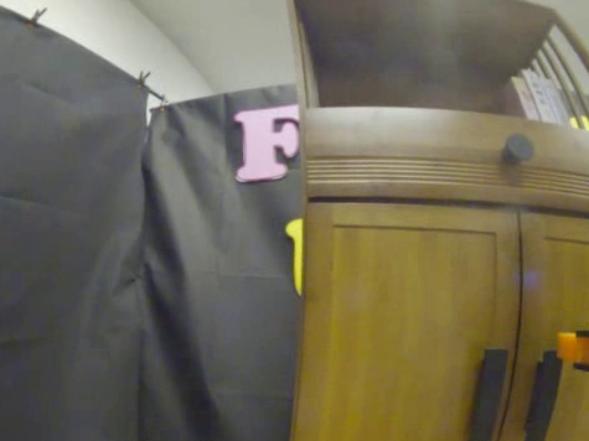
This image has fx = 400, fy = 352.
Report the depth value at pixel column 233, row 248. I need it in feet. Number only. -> 5
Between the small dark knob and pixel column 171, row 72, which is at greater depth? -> pixel column 171, row 72
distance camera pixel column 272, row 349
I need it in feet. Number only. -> 4
